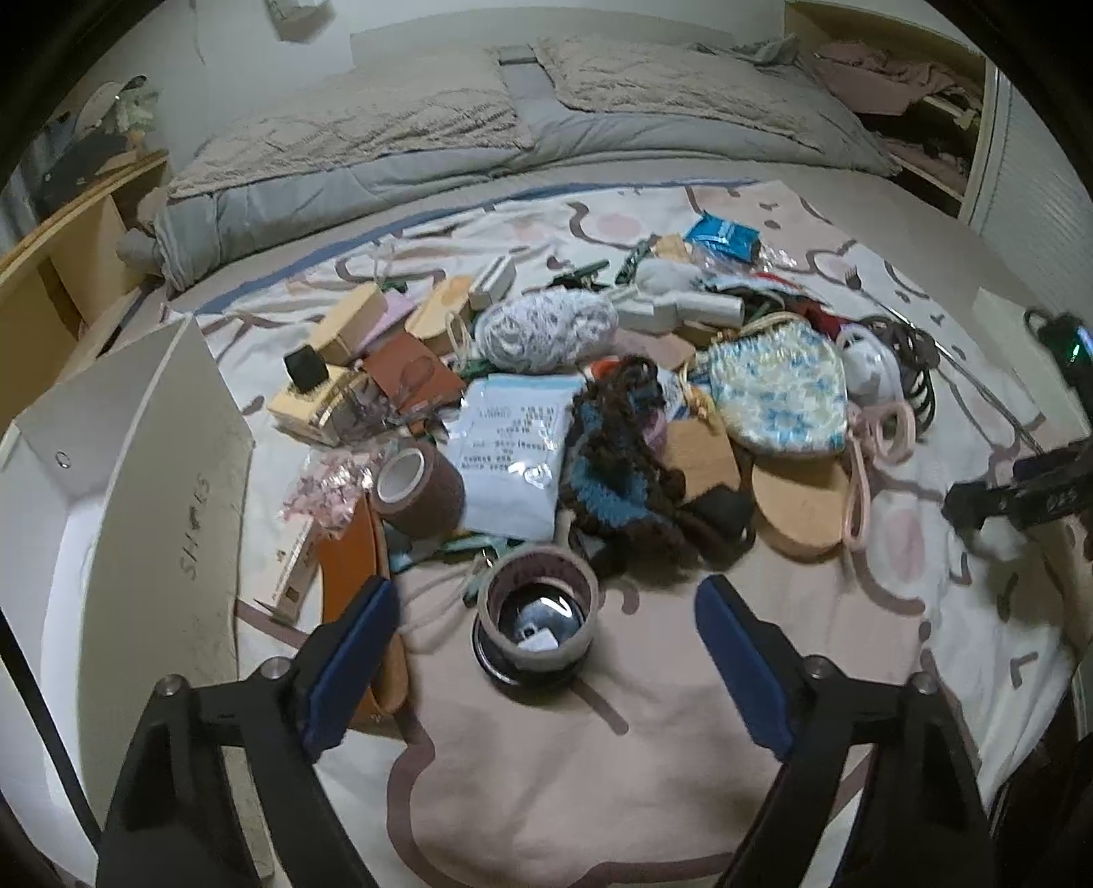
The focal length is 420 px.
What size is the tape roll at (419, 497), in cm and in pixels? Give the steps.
Real size ≈ 3.9 cm
Edges: (393, 524), (450, 462)
Size in pixels = sqrt((450 - 393)^2 + (524 - 462)^2) = 84 px
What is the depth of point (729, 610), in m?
0.09
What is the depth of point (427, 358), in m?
0.27
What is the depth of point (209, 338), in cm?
33.3
